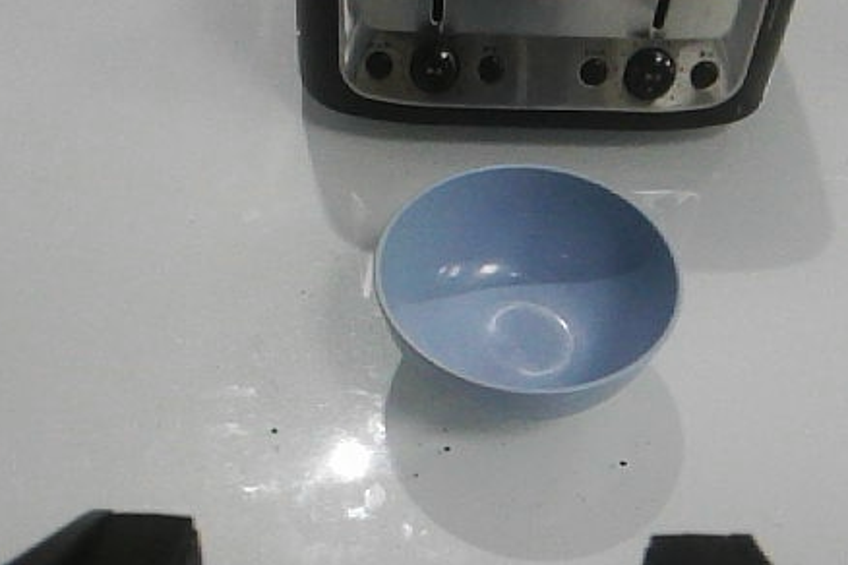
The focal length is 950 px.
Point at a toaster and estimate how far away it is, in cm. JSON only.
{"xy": [514, 35], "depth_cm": 50.7}
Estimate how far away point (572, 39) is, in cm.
50.7
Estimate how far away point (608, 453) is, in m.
0.429
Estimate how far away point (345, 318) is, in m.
0.474
